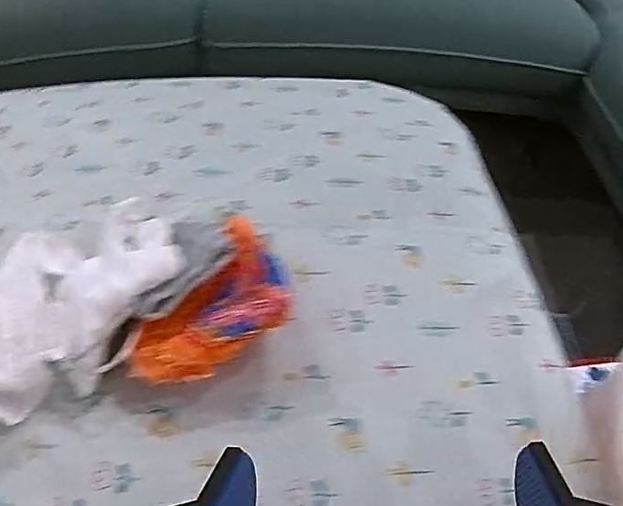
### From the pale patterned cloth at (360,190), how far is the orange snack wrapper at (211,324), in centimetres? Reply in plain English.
From the pale patterned cloth at (360,190) to the orange snack wrapper at (211,324) it is 17.7 cm.

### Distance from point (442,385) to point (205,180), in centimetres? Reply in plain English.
A string stretched from point (205,180) to point (442,385) would measure 22.1 cm.

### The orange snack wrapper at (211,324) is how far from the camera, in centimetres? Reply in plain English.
The distance between the lens and the orange snack wrapper at (211,324) is 26.7 cm.

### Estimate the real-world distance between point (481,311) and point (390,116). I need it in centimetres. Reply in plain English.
The direct distance between point (481,311) and point (390,116) works out to 21.5 cm.

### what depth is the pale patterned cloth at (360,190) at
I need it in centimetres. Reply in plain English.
The z-distance from the camera to the pale patterned cloth at (360,190) is 40.2 cm.

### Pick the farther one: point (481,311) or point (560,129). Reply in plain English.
Between point (481,311) and point (560,129), the greater distance from the camera belongs to point (560,129).

